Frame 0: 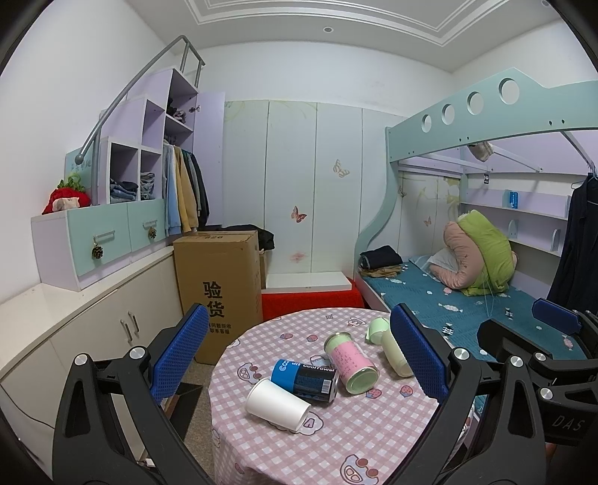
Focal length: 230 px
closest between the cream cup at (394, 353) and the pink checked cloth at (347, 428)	pink checked cloth
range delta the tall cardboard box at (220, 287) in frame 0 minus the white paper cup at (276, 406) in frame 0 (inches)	35
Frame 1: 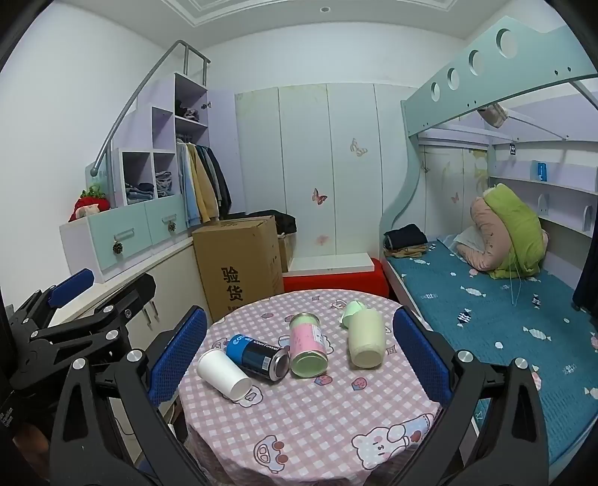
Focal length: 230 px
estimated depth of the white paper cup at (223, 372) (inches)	13
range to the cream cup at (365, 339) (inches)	15
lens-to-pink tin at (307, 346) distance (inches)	15
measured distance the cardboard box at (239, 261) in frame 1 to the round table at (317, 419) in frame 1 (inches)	42
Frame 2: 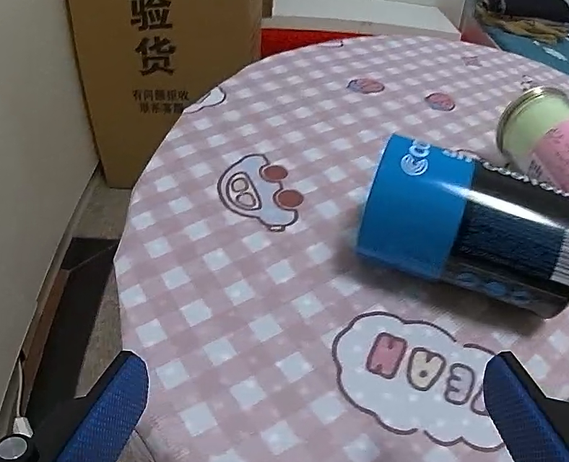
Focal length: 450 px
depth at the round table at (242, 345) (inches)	8
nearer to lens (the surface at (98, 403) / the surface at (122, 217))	surface at (98, 403)
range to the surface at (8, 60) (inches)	28
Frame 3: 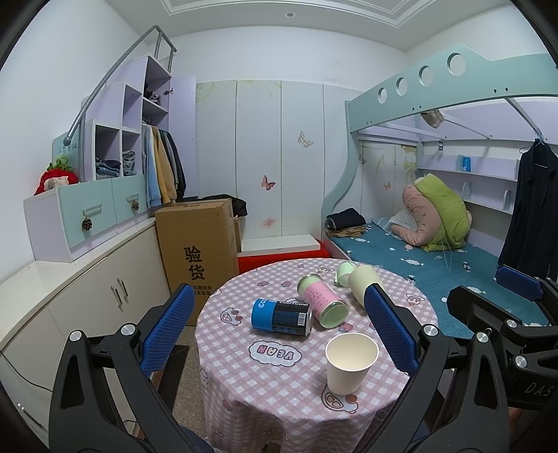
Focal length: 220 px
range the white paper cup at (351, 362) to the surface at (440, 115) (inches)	52
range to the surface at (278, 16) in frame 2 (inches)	51
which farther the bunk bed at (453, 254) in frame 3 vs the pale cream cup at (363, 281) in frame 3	bunk bed
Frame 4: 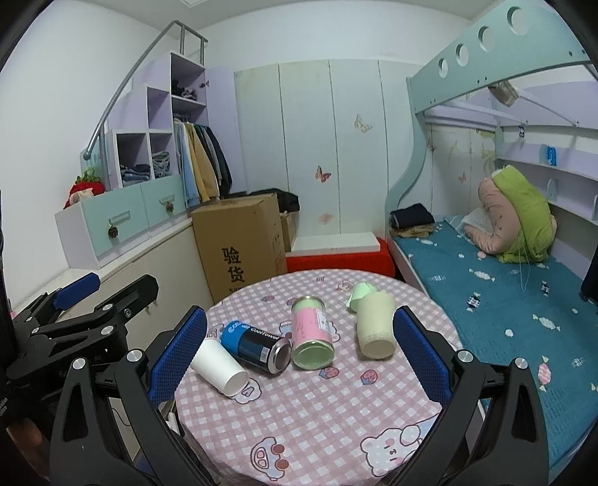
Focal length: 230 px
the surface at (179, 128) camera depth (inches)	47
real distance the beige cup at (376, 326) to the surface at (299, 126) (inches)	65
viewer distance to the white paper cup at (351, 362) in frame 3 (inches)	10
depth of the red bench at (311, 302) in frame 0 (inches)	62
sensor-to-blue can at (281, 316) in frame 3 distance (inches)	15
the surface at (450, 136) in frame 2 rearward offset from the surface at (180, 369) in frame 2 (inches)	5
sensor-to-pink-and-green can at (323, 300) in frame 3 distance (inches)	16
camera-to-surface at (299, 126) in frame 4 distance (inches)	64
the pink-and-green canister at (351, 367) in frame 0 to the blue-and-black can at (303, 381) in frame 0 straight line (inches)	3
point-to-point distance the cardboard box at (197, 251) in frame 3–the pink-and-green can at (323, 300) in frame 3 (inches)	38
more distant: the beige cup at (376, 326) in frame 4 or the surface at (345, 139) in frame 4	surface at (345, 139) in frame 4
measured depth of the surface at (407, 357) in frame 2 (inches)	8
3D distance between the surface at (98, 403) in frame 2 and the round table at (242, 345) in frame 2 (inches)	4
